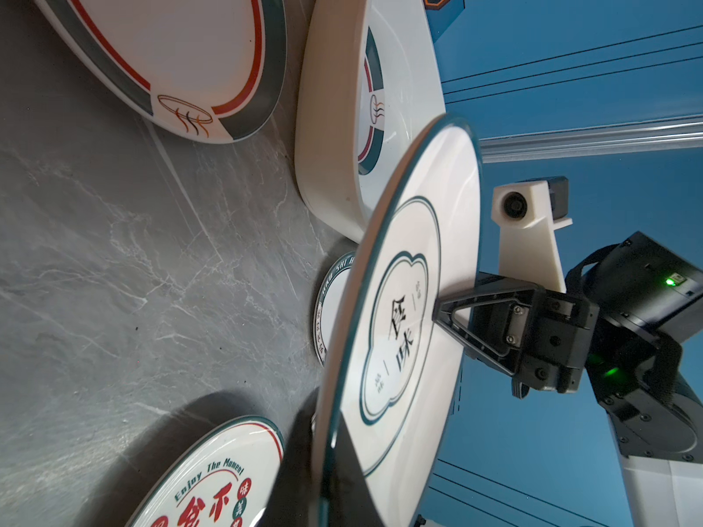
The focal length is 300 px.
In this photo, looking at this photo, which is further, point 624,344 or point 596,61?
point 596,61

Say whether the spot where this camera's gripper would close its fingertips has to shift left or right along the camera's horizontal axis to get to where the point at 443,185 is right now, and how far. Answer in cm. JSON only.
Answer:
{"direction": "right", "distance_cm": 5.7}

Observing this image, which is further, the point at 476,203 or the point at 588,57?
the point at 588,57

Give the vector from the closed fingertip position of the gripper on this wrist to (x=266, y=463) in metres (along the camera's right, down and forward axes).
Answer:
(-0.079, 0.148, 0.212)

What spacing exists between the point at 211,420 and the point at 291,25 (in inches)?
14.82

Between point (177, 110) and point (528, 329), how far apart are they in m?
0.285

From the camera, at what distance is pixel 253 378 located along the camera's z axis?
29.6 centimetres

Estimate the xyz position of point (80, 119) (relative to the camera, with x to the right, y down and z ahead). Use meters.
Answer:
(-0.153, -0.076, 0.149)

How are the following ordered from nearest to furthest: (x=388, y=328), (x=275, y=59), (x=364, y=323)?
(x=364, y=323)
(x=388, y=328)
(x=275, y=59)

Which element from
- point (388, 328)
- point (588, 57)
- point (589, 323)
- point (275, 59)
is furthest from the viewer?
point (588, 57)

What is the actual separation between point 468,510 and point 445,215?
869 millimetres

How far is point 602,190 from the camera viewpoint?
28.49 inches

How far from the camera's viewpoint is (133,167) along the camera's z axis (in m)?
0.176

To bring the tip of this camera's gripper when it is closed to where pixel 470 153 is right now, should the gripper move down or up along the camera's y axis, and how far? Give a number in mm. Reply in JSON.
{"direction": "up", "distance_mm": 103}

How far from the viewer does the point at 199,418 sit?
23.9cm

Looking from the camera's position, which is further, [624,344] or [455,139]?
[624,344]

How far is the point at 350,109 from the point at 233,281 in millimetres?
179

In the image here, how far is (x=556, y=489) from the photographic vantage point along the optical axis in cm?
71.2

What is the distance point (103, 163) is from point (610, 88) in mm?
776

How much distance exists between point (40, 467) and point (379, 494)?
0.604ft

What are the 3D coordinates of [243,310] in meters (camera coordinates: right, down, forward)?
(-0.105, 0.042, 0.275)

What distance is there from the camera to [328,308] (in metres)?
0.420

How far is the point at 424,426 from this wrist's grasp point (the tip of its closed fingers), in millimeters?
141

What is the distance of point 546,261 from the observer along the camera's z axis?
0.808 ft

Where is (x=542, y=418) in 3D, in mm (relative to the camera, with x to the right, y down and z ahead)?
(431, 330, 734)

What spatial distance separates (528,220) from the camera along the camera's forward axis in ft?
0.790

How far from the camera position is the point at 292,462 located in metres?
0.069
